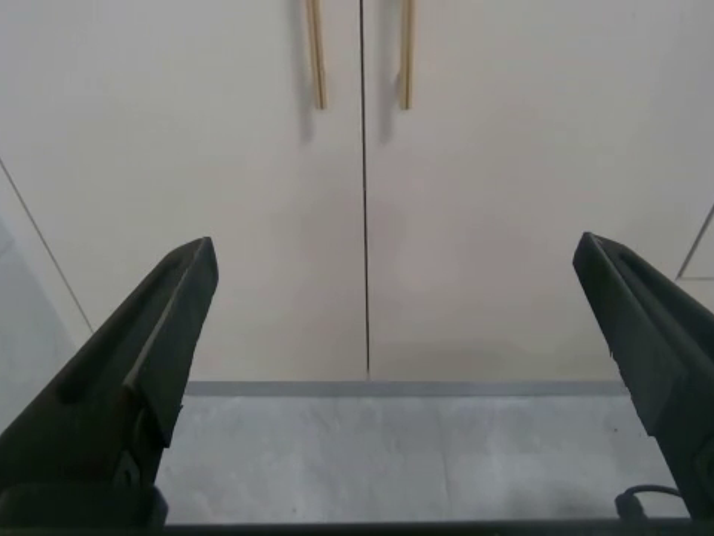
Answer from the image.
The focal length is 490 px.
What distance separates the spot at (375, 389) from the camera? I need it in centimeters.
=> 85.9 centimeters
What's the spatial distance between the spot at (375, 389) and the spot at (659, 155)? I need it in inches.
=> 22.1 inches
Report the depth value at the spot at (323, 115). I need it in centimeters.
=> 49.9 centimeters
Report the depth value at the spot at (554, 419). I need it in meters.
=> 0.830 meters
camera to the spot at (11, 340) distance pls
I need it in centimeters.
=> 60.1 centimeters
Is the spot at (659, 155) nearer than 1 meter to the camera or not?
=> yes
